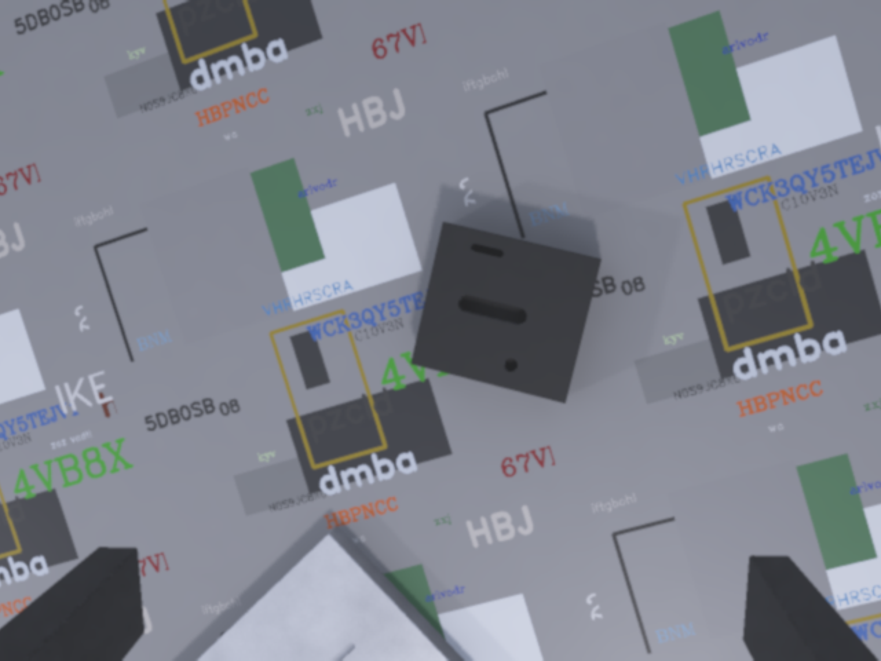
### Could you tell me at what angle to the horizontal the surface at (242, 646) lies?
around 0 degrees

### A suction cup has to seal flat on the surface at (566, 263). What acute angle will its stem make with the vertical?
around 0 degrees

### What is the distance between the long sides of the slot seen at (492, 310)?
around 1 centimetre

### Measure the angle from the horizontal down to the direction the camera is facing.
around 78 degrees

